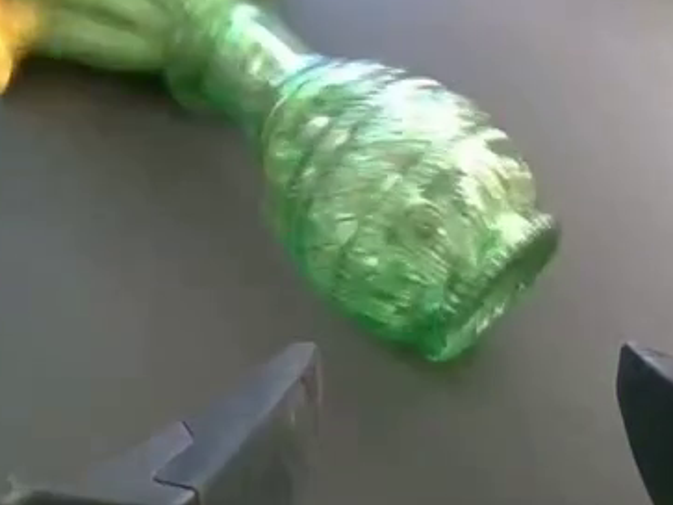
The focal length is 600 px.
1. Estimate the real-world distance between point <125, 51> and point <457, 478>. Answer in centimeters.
20.8 centimeters.
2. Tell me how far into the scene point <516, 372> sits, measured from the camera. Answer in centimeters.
20.4 centimeters.
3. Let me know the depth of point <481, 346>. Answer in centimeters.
21.0 centimeters.
